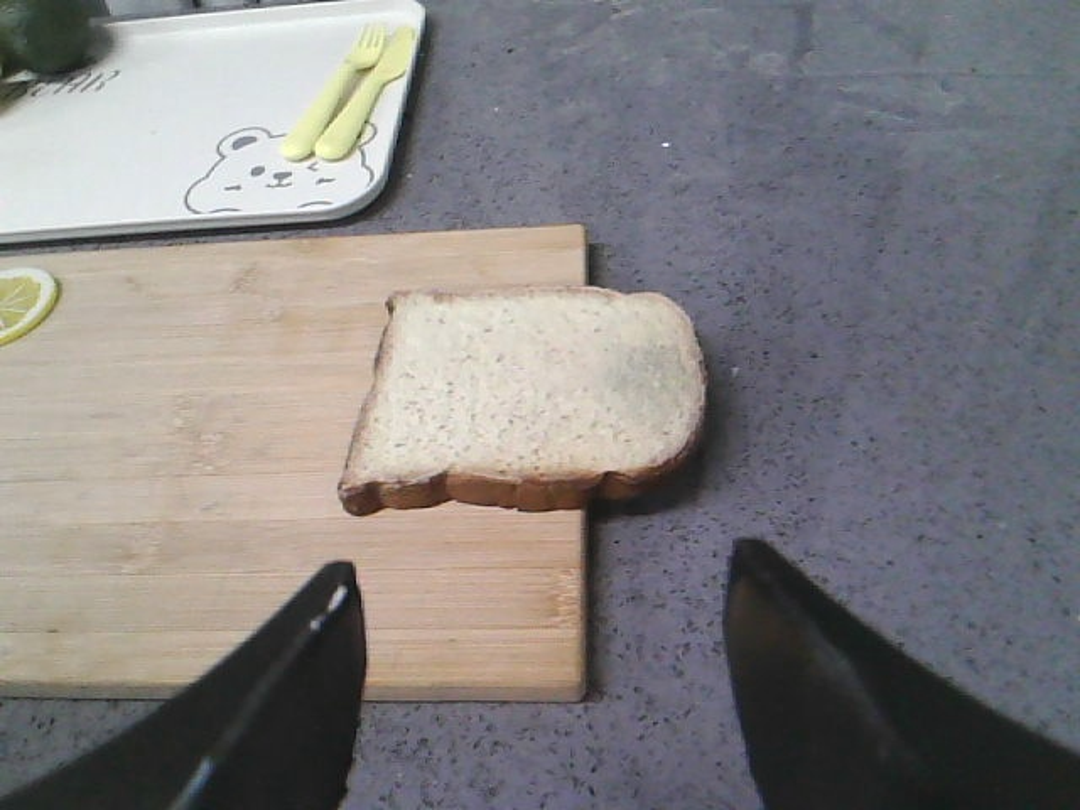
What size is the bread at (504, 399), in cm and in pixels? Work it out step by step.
Physical size ~ 13.4 cm
Edge pixels: (365, 402), (704, 395)
Size in pixels = sqrt((704 - 365)**2 + (402 - 395)**2) = 339 px
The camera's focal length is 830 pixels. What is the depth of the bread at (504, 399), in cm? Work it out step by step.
Depth = focal length * physical size / size in pixels = 830 * 13.4 / 339 = 32.8 cm
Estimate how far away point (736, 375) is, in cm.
36.6
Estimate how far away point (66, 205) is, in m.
0.504
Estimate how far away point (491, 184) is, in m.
0.481
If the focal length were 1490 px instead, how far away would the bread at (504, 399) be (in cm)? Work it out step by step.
Depth = focal length * physical size / size in pixels = 1490 * 13.4 / 339 = 58.9 cm
